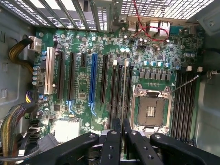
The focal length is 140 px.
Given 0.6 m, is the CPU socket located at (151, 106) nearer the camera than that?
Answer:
Yes.
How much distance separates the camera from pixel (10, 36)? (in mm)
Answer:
Close to 202 mm.
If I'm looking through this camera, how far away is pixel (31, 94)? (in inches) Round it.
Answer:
I'd estimate 9 in.
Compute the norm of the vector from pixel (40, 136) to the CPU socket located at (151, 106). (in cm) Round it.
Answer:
I get 22 cm.
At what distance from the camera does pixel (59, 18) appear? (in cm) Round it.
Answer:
Estimated at 21 cm.
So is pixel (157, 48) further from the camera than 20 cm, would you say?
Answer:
Yes.
